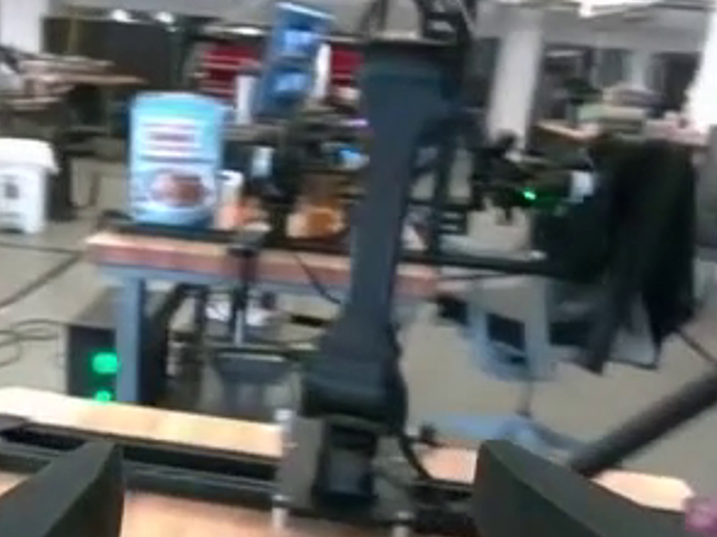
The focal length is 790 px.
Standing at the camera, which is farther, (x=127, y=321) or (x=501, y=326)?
(x=501, y=326)

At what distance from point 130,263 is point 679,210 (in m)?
1.535

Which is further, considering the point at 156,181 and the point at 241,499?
the point at 156,181

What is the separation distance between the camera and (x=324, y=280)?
172.2cm

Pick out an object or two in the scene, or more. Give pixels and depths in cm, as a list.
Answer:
- shelf [295, 533]: 67.2 cm

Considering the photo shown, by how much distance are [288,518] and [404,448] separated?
5.20 inches

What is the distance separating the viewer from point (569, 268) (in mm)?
2358

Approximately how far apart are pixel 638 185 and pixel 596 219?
0.139m

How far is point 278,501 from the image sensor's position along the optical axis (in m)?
0.681

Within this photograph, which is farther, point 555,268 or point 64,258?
point 64,258

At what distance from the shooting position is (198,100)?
73.98 inches

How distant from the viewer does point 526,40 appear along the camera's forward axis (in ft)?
17.871

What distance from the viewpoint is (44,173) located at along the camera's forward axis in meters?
5.337

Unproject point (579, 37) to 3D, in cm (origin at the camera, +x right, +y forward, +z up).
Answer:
(139.3, 551.5, 147.7)

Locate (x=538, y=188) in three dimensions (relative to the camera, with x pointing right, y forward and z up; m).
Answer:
(0.405, 1.932, 0.180)

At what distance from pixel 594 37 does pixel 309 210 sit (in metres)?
4.128

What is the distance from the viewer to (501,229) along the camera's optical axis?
2.399m

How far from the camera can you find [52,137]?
5728 millimetres
